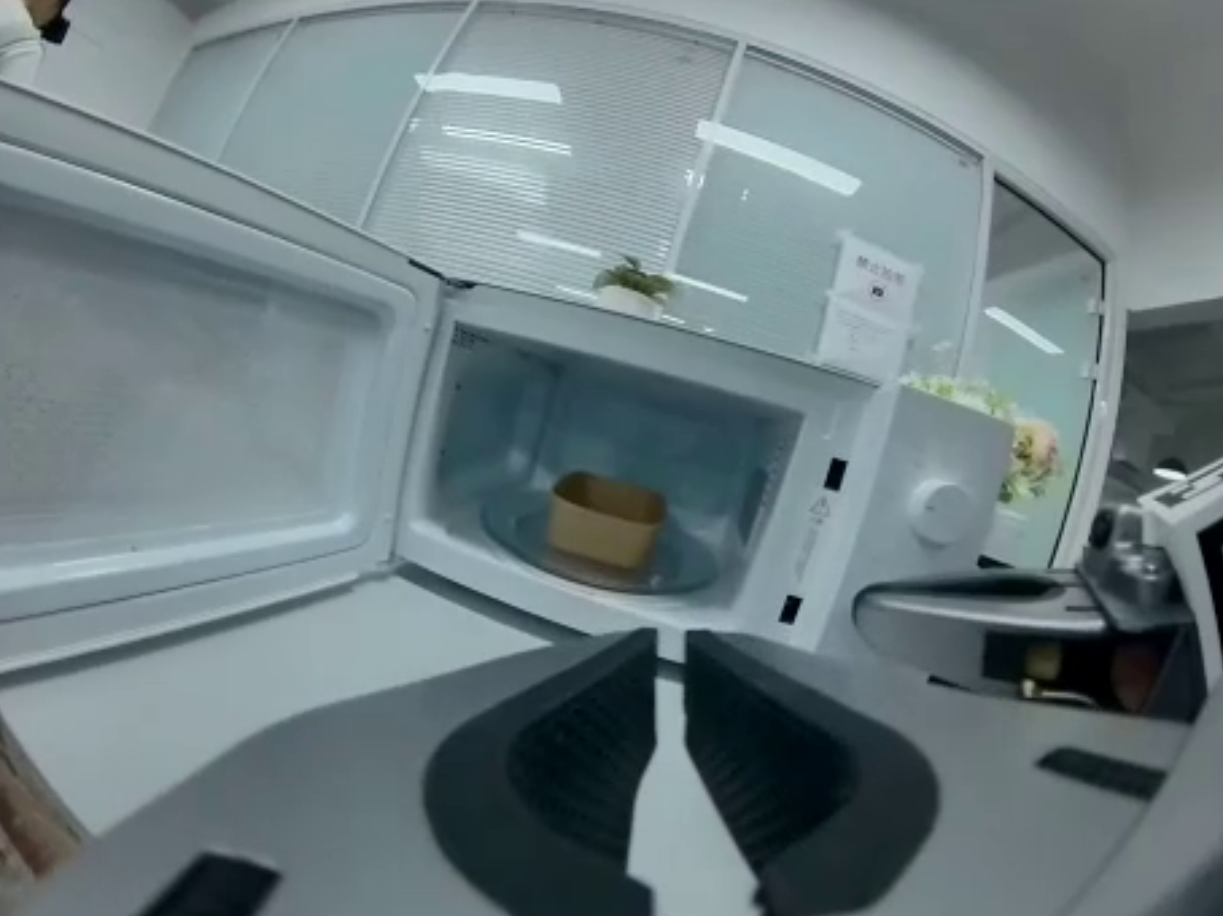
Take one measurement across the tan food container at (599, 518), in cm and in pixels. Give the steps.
Real span ~ 9.8 cm
Opposite edges: (551, 506), (658, 535)
Span in pixels = sqrt((658 - 551)**2 + (535 - 506)**2) = 111 px
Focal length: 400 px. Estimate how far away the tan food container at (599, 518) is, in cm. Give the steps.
Distance from the camera = focal length * real span / span in pixels = 400 * 9.8 / 111 = 35.3 cm
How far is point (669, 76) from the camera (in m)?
1.17
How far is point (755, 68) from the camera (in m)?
1.19
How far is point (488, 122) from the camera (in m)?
1.14
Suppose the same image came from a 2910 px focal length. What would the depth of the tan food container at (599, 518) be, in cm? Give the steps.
Distance from the camera = focal length * real span / span in pixels = 2910 * 9.8 / 111 = 256.9 cm
